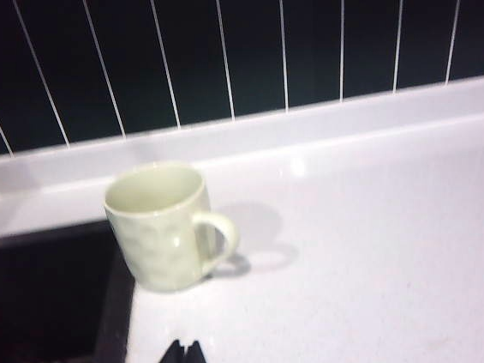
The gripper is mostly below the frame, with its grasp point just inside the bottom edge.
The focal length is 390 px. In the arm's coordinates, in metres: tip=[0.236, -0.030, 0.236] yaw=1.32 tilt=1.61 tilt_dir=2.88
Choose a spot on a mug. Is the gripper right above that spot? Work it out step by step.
Mug: pixel (163, 226)
Spot straight below the gripper: below the picture
Offset right in the picture ≈ -0.055 m
Offset up in the picture ≈ 0.192 m
Picture right, in the arm's axes = (cos(yaw), sin(yaw)) = (cos(1.32), sin(1.32)) = (0.248, 0.969)
Picture up, in the arm's axes = (-sin(yaw), cos(yaw)) = (-0.969, 0.248)
Move = offset right × picture right + offset up × picture up = -0.055 × (0.248, 0.969) + 0.192 × (-0.969, 0.248) = (-0.200, -0.006) m
Target = tip + move = (0.236, -0.030) + (-0.200, -0.006) = (0.036, -0.036) m
Length of the move = √((-0.200)² + (-0.006)²) = 0.200 m
Lined up (within 0.02 m)? 0.200 ≥ 0.02, so no
